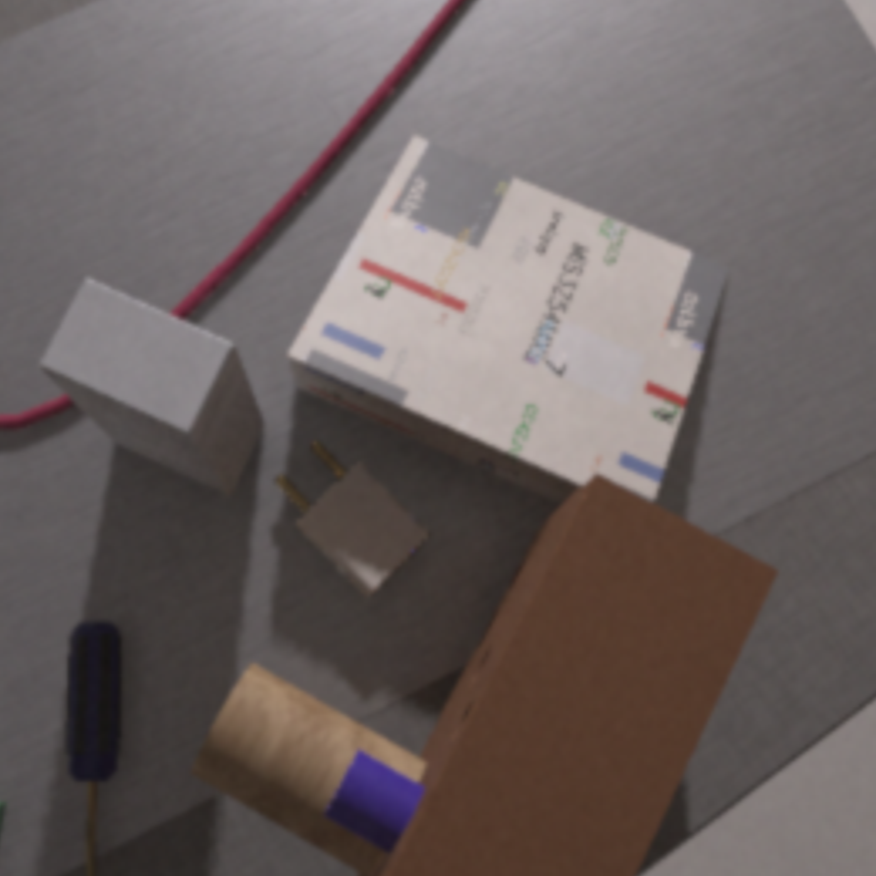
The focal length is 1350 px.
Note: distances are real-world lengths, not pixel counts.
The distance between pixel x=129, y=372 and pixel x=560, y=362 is 178 millimetres.
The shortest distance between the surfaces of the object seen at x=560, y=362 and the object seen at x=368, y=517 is 18 millimetres.
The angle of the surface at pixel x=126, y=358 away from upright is 90 deg.
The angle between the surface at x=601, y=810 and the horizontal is 0 deg.
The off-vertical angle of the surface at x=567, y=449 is 67 deg.
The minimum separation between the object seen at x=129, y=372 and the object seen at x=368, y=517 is 14 millimetres.
